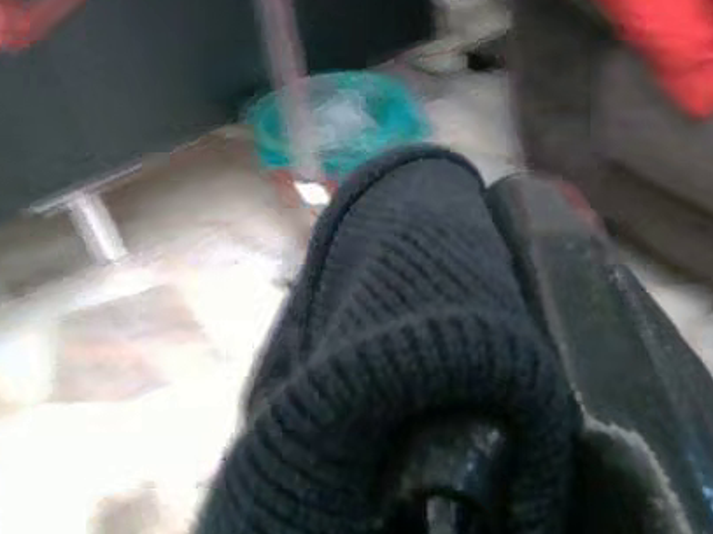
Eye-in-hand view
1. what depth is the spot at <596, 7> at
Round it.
92 centimeters from the camera.
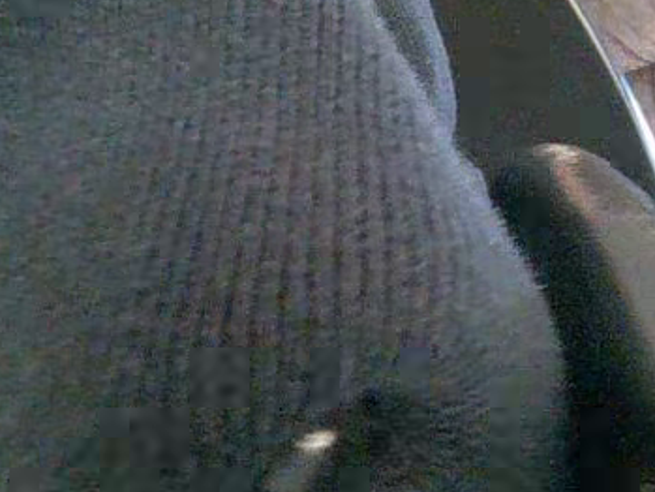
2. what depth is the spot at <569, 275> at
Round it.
6 centimeters from the camera.
